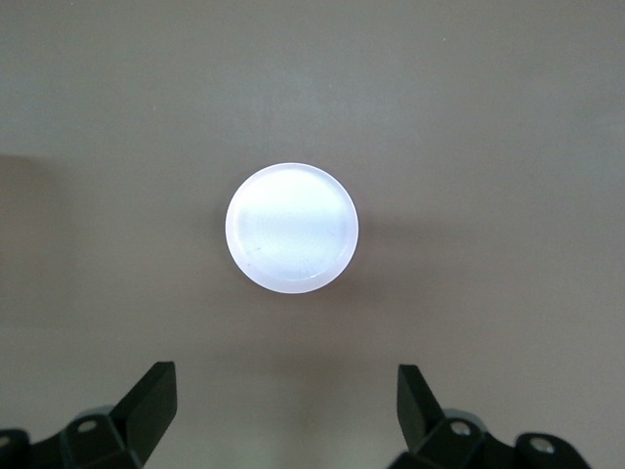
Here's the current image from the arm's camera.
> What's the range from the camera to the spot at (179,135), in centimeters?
approximately 51.7 cm
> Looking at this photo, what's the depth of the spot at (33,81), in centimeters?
approximately 50.3 cm
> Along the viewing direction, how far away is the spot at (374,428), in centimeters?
approximately 60.3 cm
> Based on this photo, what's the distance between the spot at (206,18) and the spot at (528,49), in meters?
approximately 0.425 m
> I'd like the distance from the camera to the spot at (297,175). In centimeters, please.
approximately 51.8 cm
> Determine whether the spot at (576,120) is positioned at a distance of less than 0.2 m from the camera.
no
